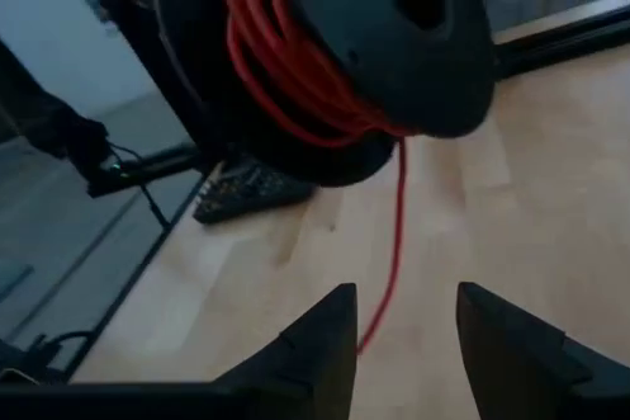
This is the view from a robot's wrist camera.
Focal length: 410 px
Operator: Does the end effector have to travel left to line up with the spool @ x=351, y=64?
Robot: Yep.
